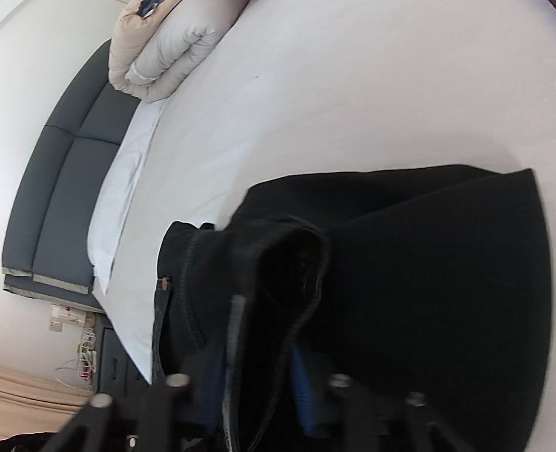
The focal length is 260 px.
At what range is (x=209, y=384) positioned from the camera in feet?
0.223

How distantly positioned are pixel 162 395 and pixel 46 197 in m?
1.643

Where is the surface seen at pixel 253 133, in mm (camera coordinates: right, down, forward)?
(-32, -126, 338)

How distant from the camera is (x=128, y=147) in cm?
118.3

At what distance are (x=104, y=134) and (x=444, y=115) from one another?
5.677ft

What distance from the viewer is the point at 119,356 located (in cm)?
106.9

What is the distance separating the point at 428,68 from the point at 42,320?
1.910m

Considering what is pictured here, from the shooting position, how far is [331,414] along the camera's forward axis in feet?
0.195

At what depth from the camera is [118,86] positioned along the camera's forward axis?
1026 mm

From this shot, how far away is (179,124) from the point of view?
690 millimetres

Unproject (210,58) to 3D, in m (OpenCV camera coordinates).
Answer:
(-0.208, -0.572, 0.727)

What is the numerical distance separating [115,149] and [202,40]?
958 mm

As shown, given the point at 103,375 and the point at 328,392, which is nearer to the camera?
the point at 328,392

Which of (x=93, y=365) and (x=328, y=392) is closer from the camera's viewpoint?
(x=328, y=392)

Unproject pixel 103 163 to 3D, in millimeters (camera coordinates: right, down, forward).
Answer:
(-1022, -412, 1279)

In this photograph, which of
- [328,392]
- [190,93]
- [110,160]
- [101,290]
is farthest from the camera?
[110,160]

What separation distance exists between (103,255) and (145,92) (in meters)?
0.841

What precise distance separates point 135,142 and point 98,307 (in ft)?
3.104

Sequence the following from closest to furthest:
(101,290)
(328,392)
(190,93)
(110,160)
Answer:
(328,392)
(190,93)
(101,290)
(110,160)

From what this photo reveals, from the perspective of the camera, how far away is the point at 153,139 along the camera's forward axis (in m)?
0.981

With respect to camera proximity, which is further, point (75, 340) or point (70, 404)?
point (75, 340)

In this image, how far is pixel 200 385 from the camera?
0.219ft

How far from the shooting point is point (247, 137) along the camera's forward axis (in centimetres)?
34.5
